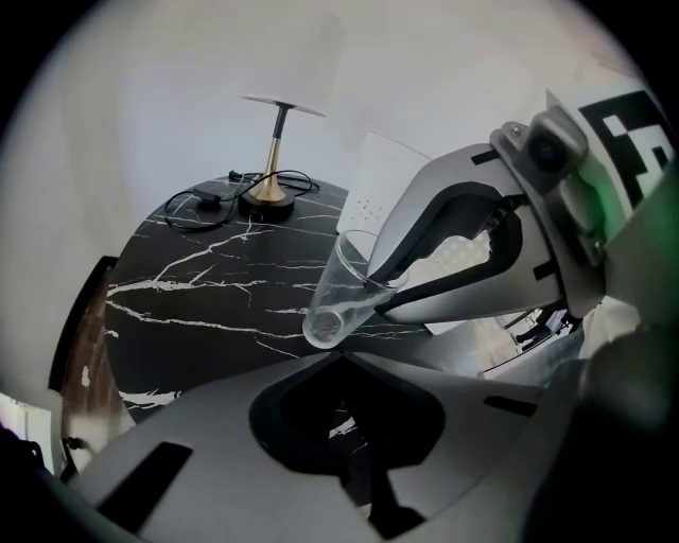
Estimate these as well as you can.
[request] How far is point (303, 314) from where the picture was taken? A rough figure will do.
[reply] roughly 21 cm
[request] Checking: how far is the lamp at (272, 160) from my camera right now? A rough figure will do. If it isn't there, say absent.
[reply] roughly 28 cm
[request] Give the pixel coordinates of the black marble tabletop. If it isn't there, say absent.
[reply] (202, 286)
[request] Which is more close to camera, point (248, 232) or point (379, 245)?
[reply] point (379, 245)
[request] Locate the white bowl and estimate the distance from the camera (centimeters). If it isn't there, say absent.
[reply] absent
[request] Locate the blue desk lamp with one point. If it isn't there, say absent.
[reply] absent
